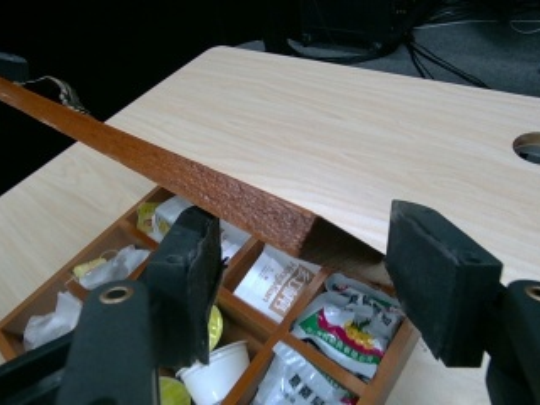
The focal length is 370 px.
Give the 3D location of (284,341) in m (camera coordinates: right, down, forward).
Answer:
(0.009, 0.086, 0.226)

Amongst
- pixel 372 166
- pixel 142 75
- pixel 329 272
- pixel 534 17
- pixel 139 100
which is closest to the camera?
pixel 329 272

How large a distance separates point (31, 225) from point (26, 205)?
1.83 inches

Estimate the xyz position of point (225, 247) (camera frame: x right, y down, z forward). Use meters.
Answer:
(-0.037, 0.037, 0.307)

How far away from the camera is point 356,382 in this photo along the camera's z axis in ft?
0.664

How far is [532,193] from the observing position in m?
0.322

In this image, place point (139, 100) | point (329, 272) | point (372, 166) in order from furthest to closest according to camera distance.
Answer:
point (139, 100)
point (372, 166)
point (329, 272)

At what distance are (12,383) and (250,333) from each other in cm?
21.7

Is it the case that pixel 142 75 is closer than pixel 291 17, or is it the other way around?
pixel 142 75

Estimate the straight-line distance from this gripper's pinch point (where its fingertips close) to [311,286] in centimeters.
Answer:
14.8

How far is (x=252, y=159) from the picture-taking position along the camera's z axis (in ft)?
1.429

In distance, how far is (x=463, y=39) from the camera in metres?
1.636

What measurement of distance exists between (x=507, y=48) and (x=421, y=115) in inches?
58.36

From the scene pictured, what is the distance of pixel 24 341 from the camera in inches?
11.56

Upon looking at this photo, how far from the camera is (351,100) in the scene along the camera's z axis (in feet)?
1.556

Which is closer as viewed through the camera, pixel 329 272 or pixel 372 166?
pixel 329 272

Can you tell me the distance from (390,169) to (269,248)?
0.562 feet

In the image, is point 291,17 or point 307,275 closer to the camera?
point 307,275

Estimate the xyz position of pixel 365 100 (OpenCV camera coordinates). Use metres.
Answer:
(0.122, -0.131, 0.468)

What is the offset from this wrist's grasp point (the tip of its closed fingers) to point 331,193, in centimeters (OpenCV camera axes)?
(5.3, -1.6, 25.9)

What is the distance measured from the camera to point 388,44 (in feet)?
5.473

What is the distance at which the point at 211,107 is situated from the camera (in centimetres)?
53.4

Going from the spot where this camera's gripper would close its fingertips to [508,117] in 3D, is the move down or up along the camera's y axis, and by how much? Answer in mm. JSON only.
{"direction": "up", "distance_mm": 99}

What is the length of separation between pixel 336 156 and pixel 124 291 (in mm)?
362

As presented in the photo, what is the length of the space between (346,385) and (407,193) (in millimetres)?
206

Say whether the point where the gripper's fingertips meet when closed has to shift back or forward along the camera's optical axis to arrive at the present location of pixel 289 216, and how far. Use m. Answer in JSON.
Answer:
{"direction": "back", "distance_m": 0.042}

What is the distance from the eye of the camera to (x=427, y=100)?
0.441 m
